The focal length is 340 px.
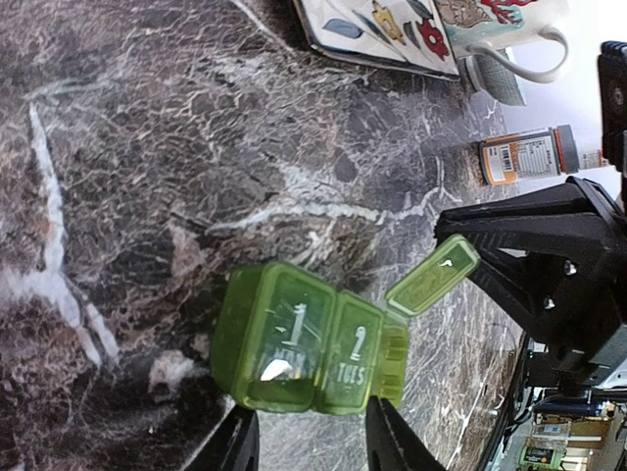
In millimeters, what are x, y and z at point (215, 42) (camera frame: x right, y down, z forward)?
(-33, -70, 105)

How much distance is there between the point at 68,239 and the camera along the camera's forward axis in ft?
0.231

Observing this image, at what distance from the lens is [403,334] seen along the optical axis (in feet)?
0.450

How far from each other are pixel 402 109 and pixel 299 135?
0.337 feet

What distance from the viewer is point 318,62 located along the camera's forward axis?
14.5cm

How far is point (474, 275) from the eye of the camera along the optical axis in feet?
0.470

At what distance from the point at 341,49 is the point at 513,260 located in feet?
0.457

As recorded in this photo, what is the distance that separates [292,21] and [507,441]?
644 millimetres

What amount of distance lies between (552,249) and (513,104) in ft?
1.028

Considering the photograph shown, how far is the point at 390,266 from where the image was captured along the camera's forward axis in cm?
17.1

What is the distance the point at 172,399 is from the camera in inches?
3.39

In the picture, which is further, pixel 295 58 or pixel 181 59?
pixel 295 58

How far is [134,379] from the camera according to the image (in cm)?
7.9

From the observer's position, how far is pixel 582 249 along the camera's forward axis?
4.08 inches

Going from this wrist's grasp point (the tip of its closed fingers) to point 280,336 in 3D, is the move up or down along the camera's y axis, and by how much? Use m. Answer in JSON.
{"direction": "up", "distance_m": 0.028}

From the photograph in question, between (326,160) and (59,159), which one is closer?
(59,159)

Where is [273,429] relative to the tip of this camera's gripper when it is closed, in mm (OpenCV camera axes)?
(-14, 17, 18)

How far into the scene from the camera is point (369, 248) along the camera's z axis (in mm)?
159

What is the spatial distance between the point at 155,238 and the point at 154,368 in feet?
0.121

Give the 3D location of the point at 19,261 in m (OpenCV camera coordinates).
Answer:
(-0.069, 0.006, 0.061)

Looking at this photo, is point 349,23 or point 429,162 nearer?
point 349,23

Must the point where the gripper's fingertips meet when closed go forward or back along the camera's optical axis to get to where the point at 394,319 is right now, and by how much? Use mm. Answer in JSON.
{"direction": "forward", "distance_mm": 45}

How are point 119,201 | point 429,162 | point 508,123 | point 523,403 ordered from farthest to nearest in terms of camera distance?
point 508,123 → point 523,403 → point 429,162 → point 119,201

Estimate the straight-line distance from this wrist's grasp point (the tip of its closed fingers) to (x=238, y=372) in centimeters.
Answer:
3.1

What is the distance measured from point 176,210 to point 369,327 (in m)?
0.075

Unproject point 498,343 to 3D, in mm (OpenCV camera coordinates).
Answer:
(228, 126, 339)

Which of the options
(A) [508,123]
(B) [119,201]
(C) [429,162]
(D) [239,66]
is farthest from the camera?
(A) [508,123]
